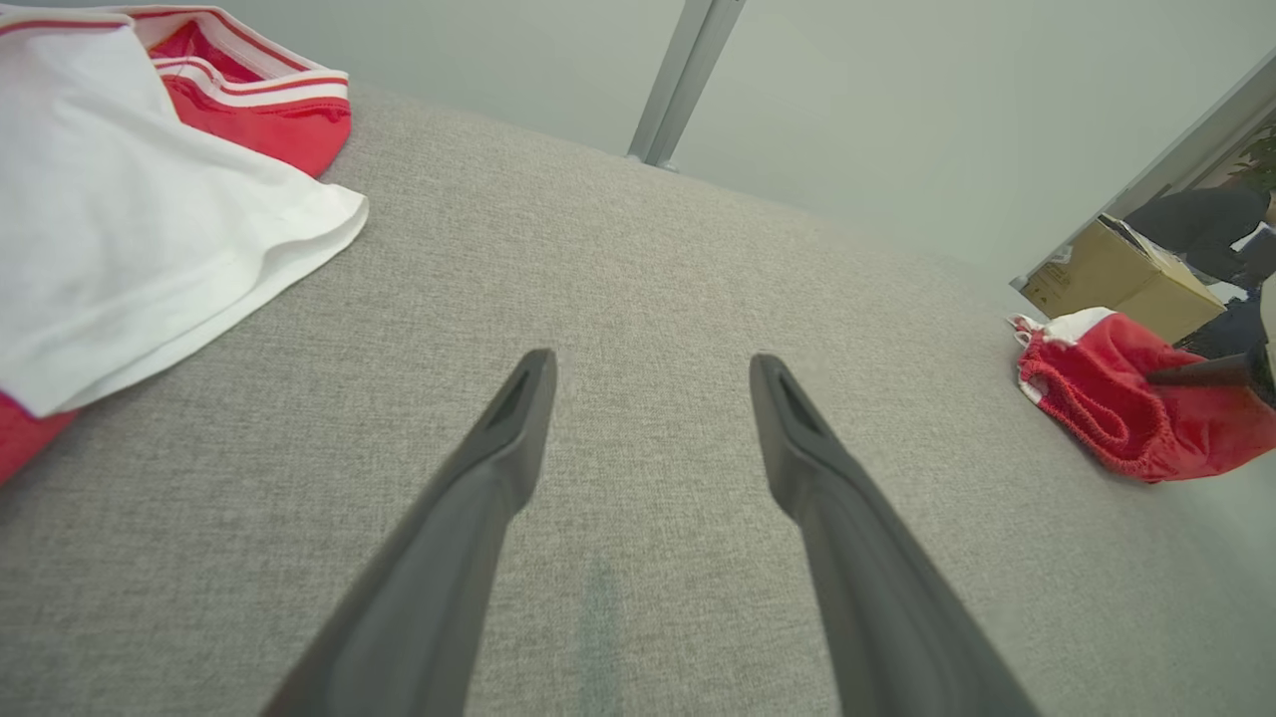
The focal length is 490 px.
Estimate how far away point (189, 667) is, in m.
0.101
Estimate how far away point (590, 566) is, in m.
0.147
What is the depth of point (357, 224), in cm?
19.2
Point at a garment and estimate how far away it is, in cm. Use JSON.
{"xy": [1126, 407], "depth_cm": 31.4}
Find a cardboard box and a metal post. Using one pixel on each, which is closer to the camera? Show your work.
Cardboard box: at (1116, 273), depth ≈ 87.8 cm
Metal post: at (684, 81), depth ≈ 60.9 cm
Compare the depths: 60.9 < 87.8
Closer: metal post
